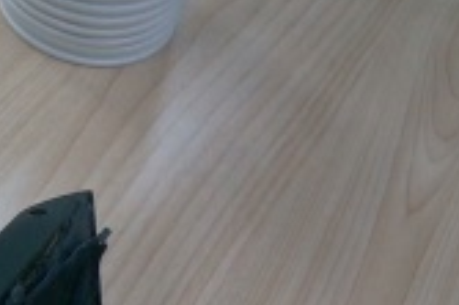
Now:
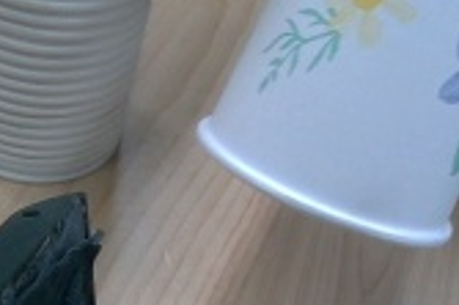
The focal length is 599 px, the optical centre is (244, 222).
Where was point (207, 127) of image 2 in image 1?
moved
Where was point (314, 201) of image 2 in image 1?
moved
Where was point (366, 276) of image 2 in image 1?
[414, 194]
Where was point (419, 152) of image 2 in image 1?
moved
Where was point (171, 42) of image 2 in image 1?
out of view
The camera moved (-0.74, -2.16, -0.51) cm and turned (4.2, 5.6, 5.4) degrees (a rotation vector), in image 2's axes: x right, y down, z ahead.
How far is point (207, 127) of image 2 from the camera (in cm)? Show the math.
In image 1: it moved, so can't triangulate
Estimated depth ≈ 14.0 cm
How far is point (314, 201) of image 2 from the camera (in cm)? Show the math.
In image 1: it moved, so can't triangulate
Estimated depth ≈ 12.5 cm
